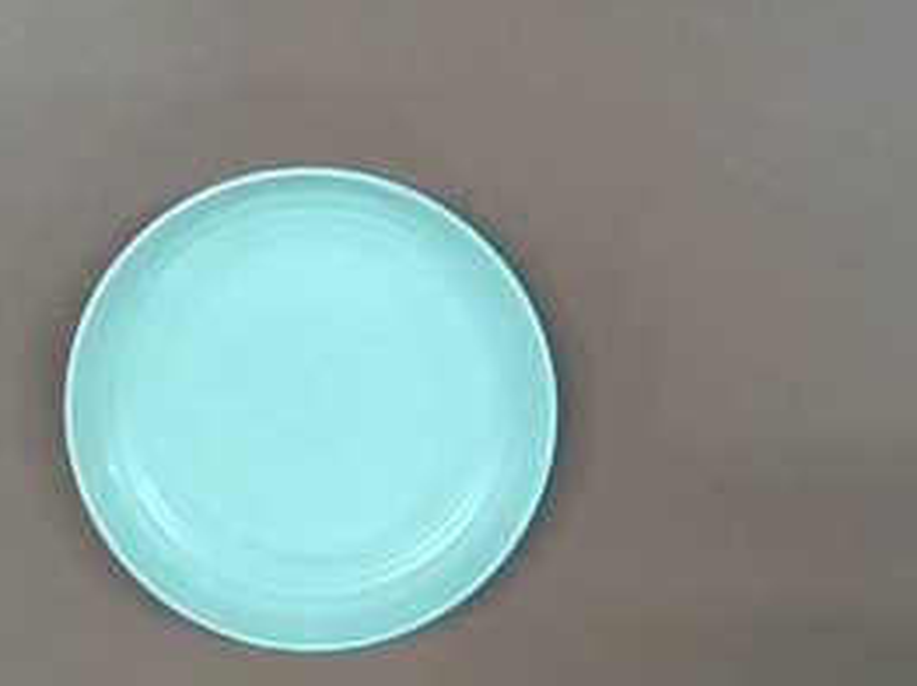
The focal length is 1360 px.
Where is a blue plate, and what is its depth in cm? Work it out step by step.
Position in the image: (309, 379)
Edge pixels: (68, 409), (554, 409)
Size in the image = 554 - 68 = 486 px
Actual size: about 19.8 cm
Depth = focal length * actual size / size in the image = 1360 * 19.8 / 486 = 55.4 cm
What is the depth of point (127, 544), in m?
0.561
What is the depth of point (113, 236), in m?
0.565
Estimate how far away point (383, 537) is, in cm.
57.5
